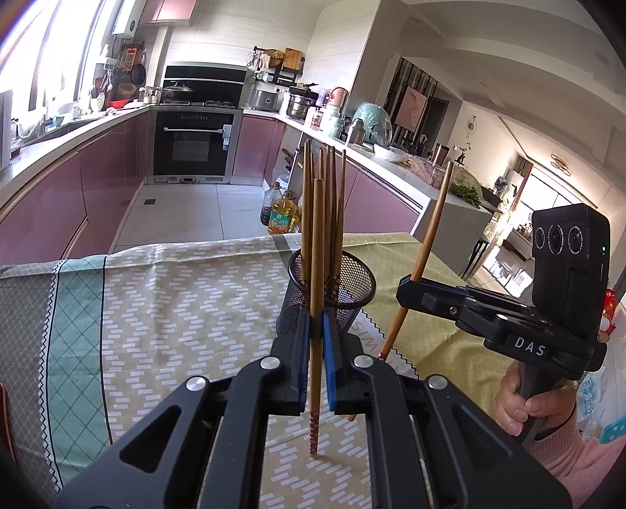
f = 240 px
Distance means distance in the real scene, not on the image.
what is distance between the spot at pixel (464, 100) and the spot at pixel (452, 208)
443.6 centimetres
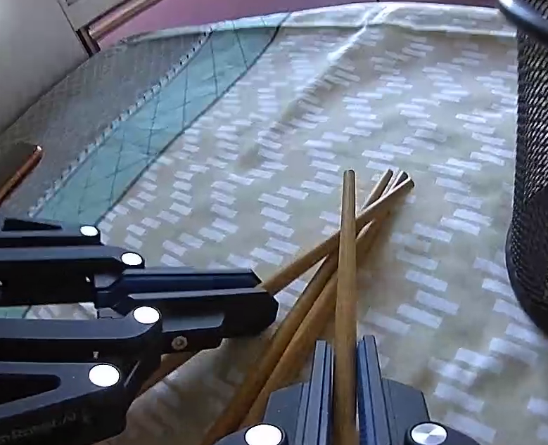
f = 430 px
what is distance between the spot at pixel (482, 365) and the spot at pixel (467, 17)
22.8 centimetres
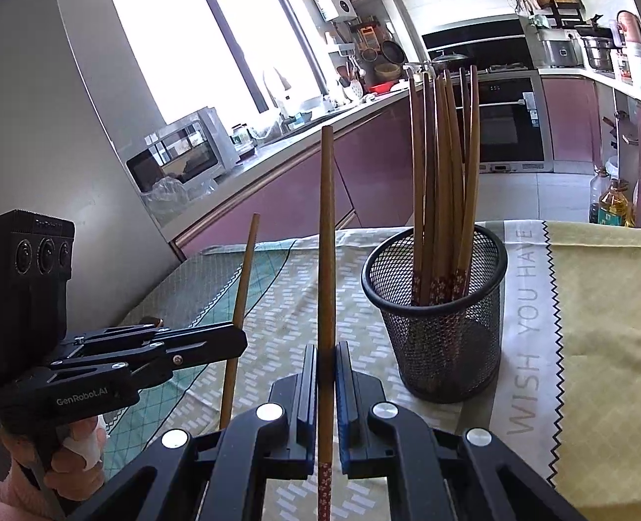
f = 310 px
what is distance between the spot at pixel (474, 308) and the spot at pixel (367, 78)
262.0 centimetres
